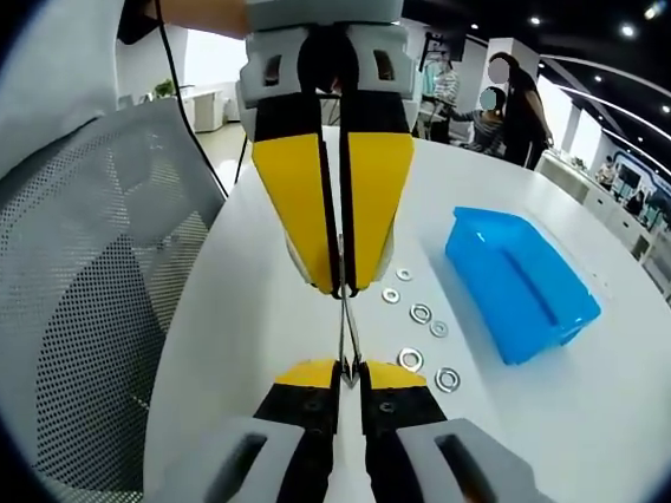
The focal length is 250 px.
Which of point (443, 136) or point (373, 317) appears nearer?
point (373, 317)

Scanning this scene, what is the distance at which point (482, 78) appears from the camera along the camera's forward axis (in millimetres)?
3098

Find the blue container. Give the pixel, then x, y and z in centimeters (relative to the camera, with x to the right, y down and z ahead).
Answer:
[523,279], at (22.2, 3.4, 23.3)

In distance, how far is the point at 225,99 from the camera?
3574 millimetres

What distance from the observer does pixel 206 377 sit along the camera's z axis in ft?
0.431

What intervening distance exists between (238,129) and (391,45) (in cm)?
444.3

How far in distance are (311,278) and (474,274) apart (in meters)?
0.196

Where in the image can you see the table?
(587, 397)

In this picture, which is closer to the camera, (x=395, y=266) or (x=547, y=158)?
(x=395, y=266)

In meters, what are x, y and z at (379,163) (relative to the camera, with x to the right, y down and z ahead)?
(0.013, -0.026, 0.069)

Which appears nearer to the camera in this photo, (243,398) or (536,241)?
(243,398)

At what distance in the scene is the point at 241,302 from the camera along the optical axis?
0.605 feet

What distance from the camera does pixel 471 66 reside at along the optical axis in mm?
3036

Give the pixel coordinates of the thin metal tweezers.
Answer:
(345, 333)

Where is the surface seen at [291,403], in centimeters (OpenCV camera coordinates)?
(-1.5, 4.9, 7.0)

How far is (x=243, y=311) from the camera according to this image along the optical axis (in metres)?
0.179

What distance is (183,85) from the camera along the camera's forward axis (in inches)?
117.06

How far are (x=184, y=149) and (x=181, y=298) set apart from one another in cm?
17.7

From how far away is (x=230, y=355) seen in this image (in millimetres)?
147

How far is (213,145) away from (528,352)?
3.643 m
